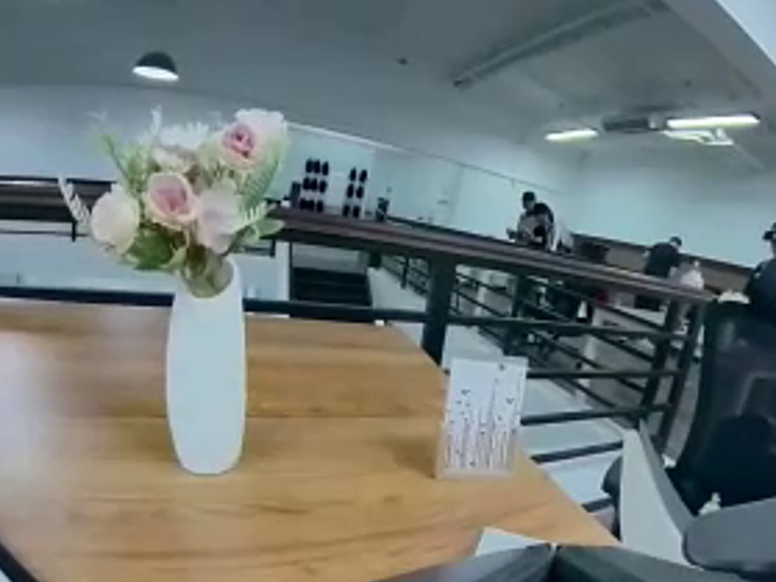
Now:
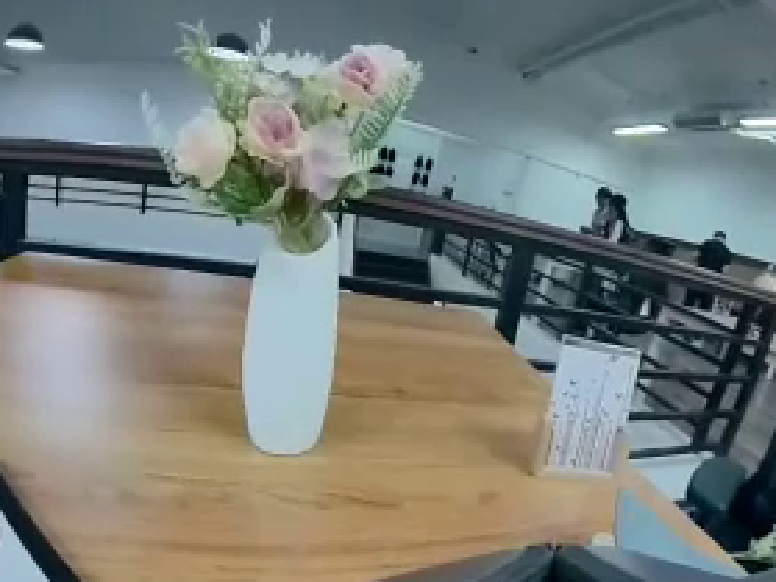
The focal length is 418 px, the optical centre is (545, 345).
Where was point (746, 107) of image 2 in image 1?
[673, 108]
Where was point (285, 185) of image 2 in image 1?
[185, 244]
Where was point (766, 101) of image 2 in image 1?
[692, 102]
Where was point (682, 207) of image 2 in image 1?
[617, 208]
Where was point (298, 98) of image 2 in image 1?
[193, 165]
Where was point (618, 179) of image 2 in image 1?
[553, 183]
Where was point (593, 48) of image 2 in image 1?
[522, 56]
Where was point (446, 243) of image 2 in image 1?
[383, 257]
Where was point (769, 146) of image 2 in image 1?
[696, 145]
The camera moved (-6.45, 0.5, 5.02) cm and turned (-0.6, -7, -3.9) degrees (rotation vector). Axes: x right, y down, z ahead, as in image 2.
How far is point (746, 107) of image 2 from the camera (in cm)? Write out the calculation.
Match in image 1: (673, 108)
Lens distortion: too large to triangulate
Depth ~ 429.6 cm
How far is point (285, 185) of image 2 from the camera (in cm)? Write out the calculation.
Match in image 1: (185, 244)
Lens distortion: too large to triangulate
Depth ~ 22.5 cm
